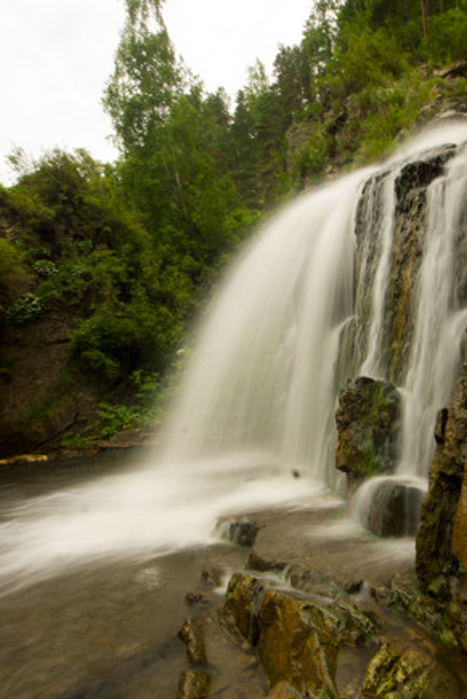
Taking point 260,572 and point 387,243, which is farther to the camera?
point 387,243

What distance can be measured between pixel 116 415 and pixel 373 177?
31.0ft

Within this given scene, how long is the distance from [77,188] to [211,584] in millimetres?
15186

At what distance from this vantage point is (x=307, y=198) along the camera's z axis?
17.5 metres

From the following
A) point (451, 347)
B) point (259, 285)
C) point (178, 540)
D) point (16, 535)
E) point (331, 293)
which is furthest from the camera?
point (259, 285)

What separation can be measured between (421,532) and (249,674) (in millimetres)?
1576

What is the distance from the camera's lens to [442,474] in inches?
114

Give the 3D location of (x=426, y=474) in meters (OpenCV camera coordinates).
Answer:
(2.11, 1.38, 4.45)

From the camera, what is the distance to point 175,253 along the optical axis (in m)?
18.3

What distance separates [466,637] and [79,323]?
1362cm

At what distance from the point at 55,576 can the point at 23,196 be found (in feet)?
42.4

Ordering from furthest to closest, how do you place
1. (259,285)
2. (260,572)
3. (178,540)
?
(259,285)
(178,540)
(260,572)

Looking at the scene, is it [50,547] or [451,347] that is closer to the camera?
[451,347]

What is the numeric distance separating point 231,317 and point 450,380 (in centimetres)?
985

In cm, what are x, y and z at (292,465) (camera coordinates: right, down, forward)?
(120, 230, 831)

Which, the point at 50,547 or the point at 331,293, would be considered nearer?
the point at 50,547

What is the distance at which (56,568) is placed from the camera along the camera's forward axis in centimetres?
539

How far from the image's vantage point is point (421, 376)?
511cm

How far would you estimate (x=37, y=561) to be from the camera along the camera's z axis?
18.7 feet

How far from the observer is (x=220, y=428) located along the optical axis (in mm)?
11639

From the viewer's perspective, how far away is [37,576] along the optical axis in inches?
206

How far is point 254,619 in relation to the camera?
3165mm

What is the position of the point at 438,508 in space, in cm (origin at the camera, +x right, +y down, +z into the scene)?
(146, 113, 284)
